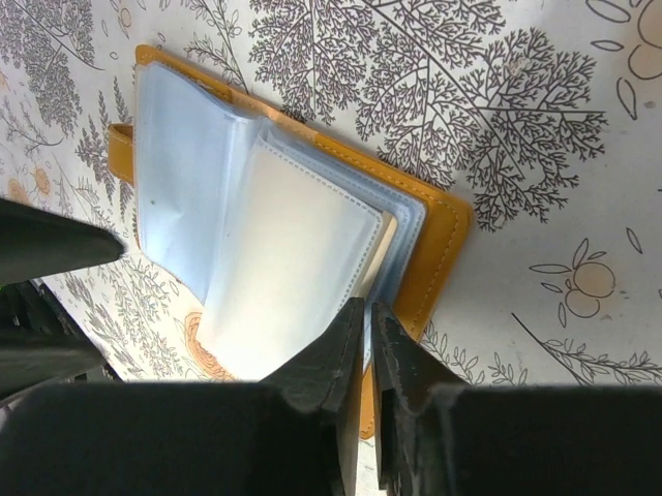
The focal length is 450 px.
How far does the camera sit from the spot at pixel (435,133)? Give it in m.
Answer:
Roughly 0.126m.
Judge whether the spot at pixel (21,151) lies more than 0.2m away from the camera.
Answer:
yes
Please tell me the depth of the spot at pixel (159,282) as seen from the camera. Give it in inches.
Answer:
Roughly 10.0in from the viewpoint.
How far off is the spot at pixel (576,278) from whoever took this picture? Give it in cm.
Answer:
The depth is 11.2cm.
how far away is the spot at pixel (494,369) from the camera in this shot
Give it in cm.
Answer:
Around 13.6cm.
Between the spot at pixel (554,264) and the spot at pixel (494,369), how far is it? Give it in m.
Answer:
It comes to 0.041m.
